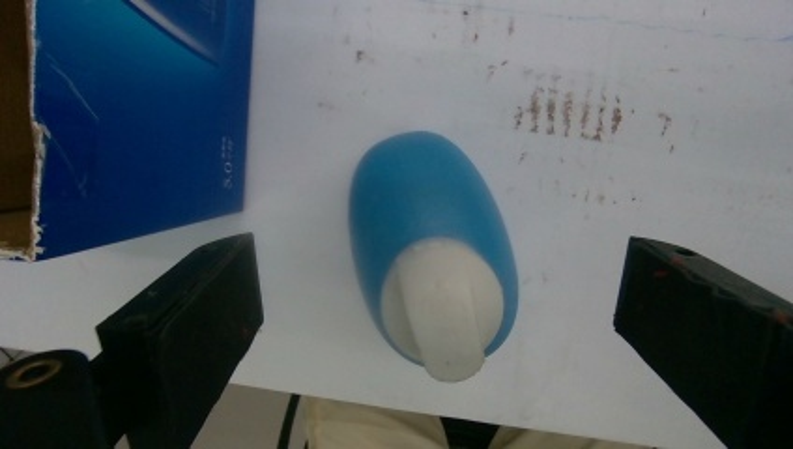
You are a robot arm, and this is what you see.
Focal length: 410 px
1. How far is the white cap at (x=442, y=289) located from the box at (x=124, y=75), in meters?
About 0.159 meters
2. Find the true width of the white cap. In meters, please.
About 0.031 meters
3. From where this photo was taken, how far away is the white cap, in meters?
About 0.099 meters
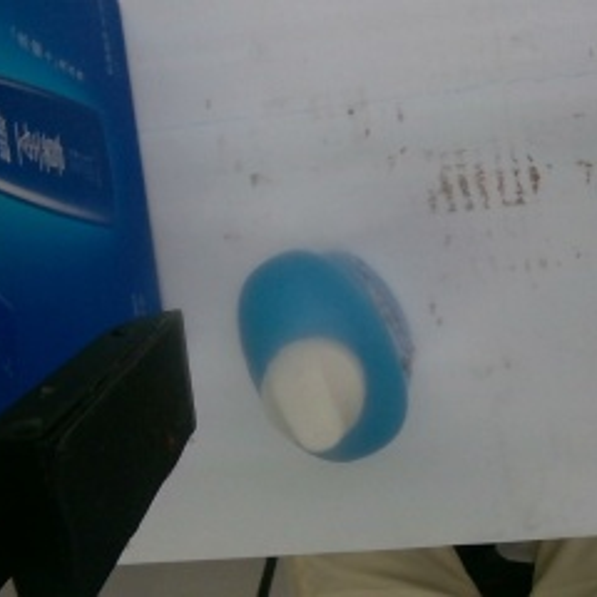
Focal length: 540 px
4. How far is the white cap at (x=312, y=391) located from the box at (x=1, y=267), in meters?
About 0.156 meters
5. From where this photo was taken, how far away is the white cap, in meters?
About 0.161 meters
